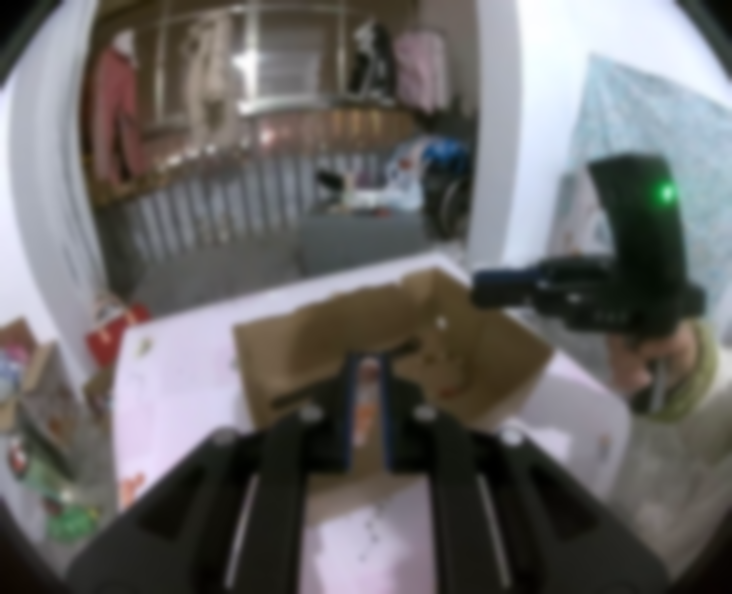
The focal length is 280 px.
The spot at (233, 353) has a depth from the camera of 0.42 meters.
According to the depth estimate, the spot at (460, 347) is 0.39 meters from the camera.
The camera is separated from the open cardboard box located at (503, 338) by 0.31 meters.
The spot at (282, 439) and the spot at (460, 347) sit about 0.37 meters from each other.
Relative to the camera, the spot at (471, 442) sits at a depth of 0.07 meters.
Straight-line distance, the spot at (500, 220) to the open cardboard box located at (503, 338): 1.20 meters.
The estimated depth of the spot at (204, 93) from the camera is 0.99 meters.
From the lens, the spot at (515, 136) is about 1.05 meters away.
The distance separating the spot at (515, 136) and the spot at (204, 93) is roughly 1.56 meters.
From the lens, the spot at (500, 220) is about 1.30 meters away.
